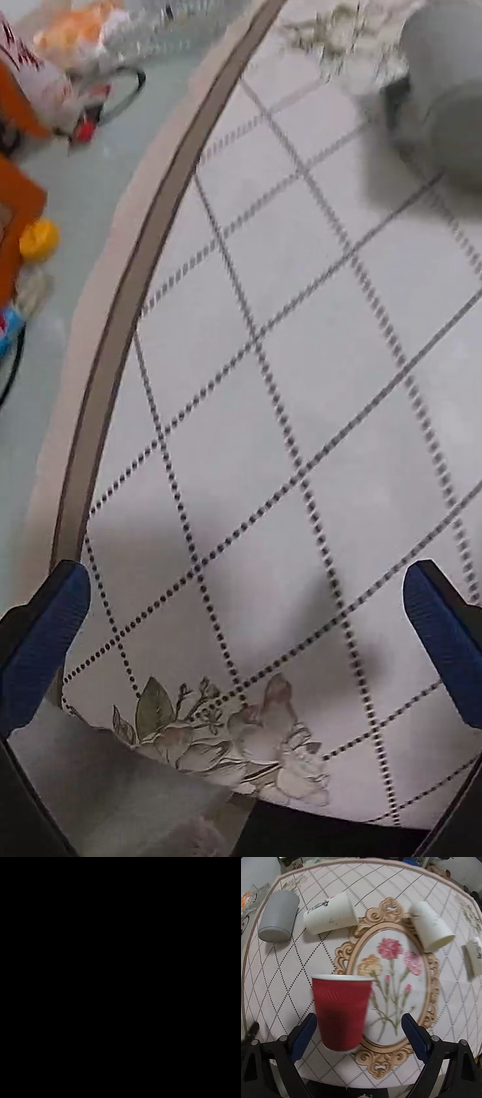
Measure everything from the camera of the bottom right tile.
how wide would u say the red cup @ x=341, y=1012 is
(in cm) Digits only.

6.5

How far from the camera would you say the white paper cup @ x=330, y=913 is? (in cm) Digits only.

15.1

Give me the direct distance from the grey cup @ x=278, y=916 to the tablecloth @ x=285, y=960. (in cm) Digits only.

9.9

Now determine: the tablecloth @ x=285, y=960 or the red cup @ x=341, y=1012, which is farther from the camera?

tablecloth

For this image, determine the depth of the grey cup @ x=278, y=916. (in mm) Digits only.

148

